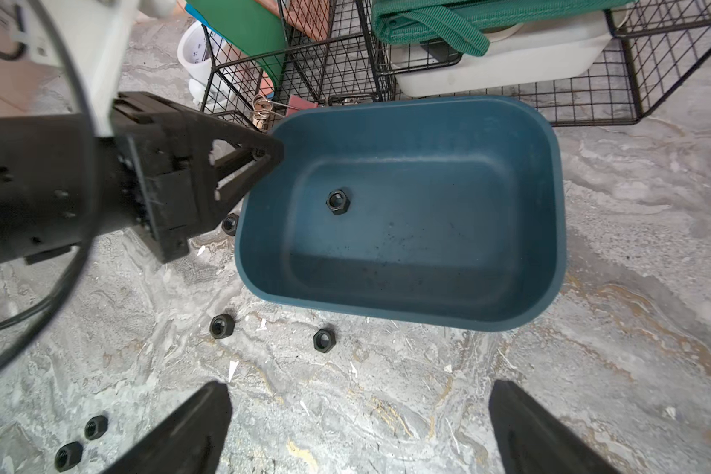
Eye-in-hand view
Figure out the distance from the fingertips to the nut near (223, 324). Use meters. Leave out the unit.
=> 0.253
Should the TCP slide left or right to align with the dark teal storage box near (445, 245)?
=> right
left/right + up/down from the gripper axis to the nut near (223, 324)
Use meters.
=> left: 0.147, down: 0.125
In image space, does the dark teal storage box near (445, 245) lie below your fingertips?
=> no
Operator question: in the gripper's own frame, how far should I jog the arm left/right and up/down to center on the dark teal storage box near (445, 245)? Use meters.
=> right: 0.074, down: 0.041
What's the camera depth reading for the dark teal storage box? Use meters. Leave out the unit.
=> 0.266
